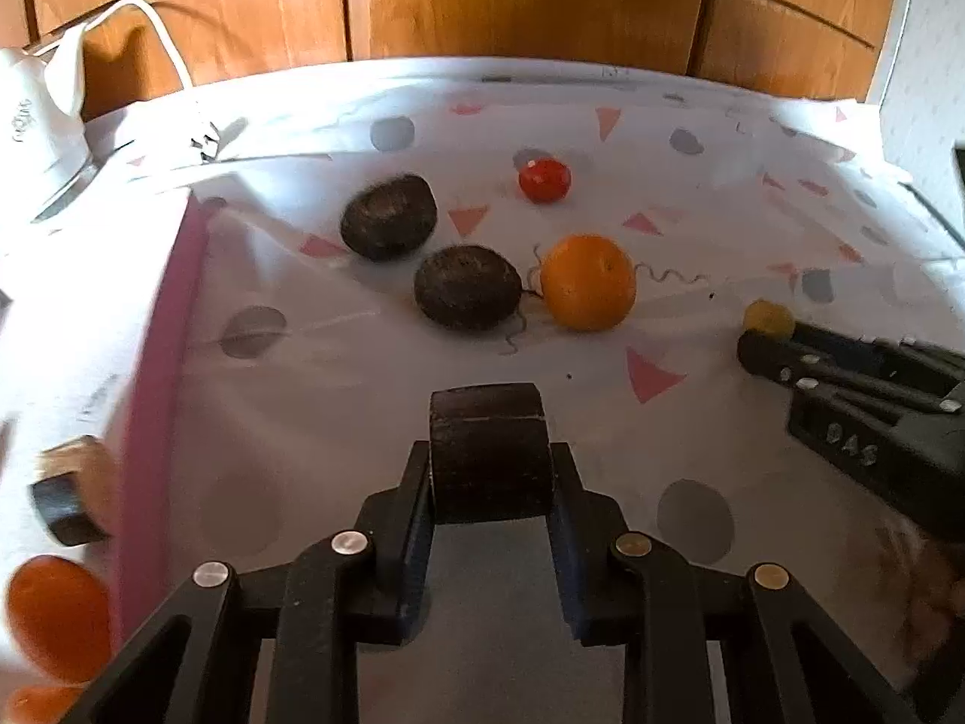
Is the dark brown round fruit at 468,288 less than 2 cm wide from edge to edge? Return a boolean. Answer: false
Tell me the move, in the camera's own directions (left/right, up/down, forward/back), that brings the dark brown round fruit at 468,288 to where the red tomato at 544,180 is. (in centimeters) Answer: right: 4.0 cm, then up: 7.2 cm, then forward: 8.0 cm
